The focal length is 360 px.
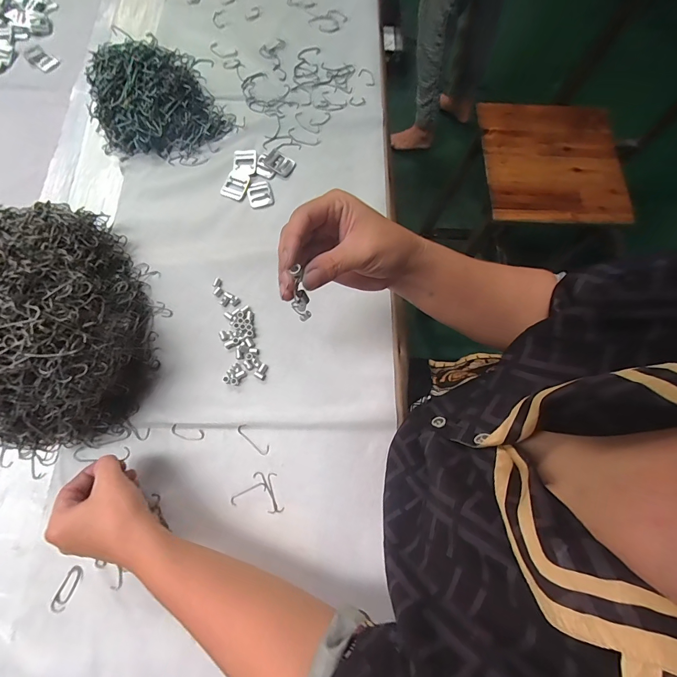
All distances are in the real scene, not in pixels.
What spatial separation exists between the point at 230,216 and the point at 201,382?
0.235 meters

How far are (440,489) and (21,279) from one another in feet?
1.333

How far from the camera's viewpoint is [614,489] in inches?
8.20

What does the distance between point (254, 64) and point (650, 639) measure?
0.750 metres

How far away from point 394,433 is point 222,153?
1.517 feet

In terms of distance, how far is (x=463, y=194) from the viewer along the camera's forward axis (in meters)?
1.250

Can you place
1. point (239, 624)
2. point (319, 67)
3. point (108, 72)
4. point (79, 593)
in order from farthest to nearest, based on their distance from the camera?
1. point (319, 67)
2. point (108, 72)
3. point (79, 593)
4. point (239, 624)

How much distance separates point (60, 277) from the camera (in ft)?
1.159

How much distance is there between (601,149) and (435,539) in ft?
3.086

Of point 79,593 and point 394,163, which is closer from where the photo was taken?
point 79,593

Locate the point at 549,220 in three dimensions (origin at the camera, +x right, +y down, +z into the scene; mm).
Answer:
(441, -247, 743)

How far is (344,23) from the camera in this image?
60.4 centimetres

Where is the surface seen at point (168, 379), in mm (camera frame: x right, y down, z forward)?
(-207, 50, 434)

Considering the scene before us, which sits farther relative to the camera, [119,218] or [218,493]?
[119,218]

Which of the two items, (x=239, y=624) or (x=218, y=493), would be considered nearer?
(x=239, y=624)

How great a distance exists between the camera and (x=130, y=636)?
1.167ft

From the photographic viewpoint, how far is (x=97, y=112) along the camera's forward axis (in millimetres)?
499

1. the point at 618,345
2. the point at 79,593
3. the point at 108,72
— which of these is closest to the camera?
the point at 618,345

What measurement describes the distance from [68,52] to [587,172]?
3.275 feet

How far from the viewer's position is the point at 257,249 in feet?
1.592

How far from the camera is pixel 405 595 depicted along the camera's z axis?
24.3cm

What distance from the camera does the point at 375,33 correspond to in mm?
583

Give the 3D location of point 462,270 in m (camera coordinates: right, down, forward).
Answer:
(0.110, -0.060, 0.313)
